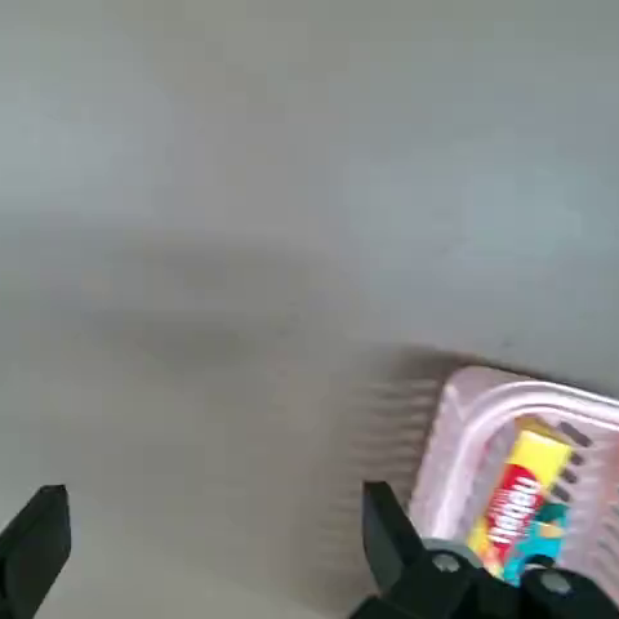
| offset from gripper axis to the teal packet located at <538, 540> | Right by 10.1 in, down by 6.8 in |
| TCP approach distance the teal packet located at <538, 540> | 9.9 in |
